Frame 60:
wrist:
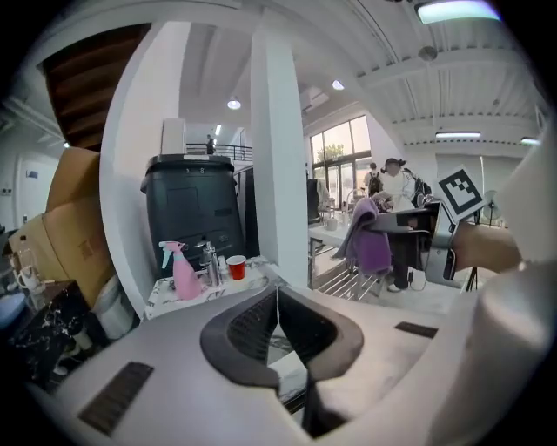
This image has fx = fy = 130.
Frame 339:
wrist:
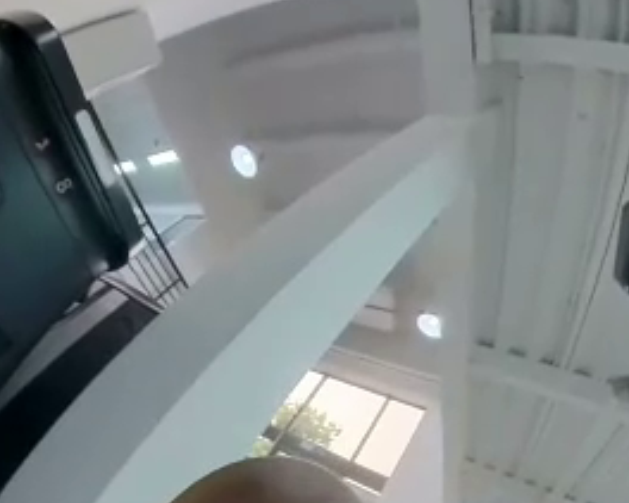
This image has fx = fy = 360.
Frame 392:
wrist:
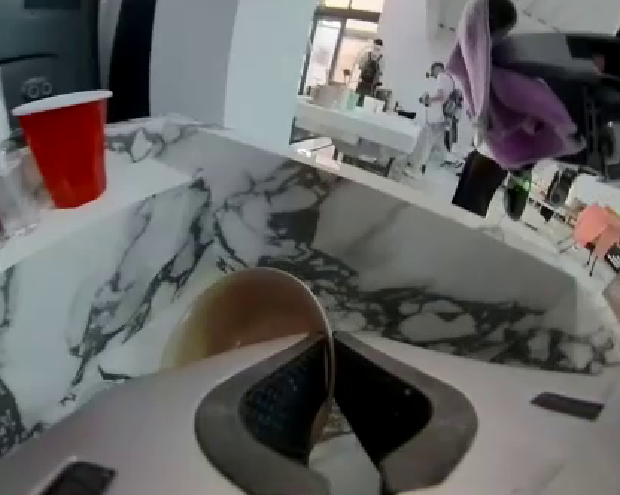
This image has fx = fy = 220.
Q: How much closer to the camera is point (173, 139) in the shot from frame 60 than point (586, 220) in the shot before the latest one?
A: 39.8 cm
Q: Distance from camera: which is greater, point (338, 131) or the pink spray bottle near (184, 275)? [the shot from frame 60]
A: point (338, 131)
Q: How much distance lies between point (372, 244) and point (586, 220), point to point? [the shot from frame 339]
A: about 136.7 cm
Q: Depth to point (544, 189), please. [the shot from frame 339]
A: about 163.8 cm
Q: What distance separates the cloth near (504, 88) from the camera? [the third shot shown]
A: about 9.8 cm
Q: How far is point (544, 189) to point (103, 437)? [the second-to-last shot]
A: about 194.9 cm
